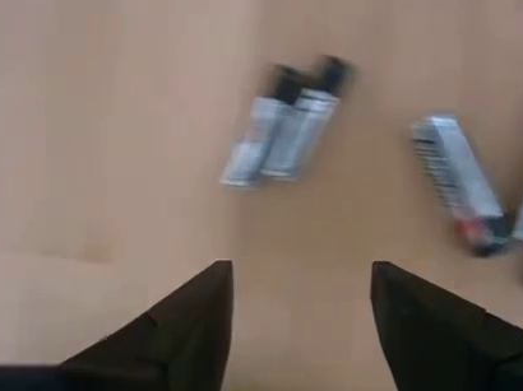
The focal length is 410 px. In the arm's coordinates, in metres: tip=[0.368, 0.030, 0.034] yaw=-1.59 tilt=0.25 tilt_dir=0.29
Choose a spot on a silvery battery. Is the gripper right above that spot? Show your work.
Silvery battery: pixel (444, 150)
Where the gripper would land: (311, 248)
Error right in the picture: about 0.040 m
Error up in the picture: about 0.034 m
Picture right, in the arm's axes = (cos(yaw), sin(yaw)) = (cos(-1.59), sin(-1.59)) = (-0.019, -1.000)
Picture up, in the arm's axes = (-sin(yaw), cos(yaw)) = (1.000, -0.019)
Move = error right * picture right + error up * picture up = 0.040 * (-0.019, -1.000) + 0.034 * (1.000, -0.019) = (0.033, -0.041) m
New position = tip + move = (0.368, 0.030) + (0.033, -0.041) = (0.401, -0.011) m
Length of the move = sqrt(0.033^2 + (-0.041)^2) = 0.053 m
Lined up (within 0.02 m)? 0.053 >= 0.02, so no
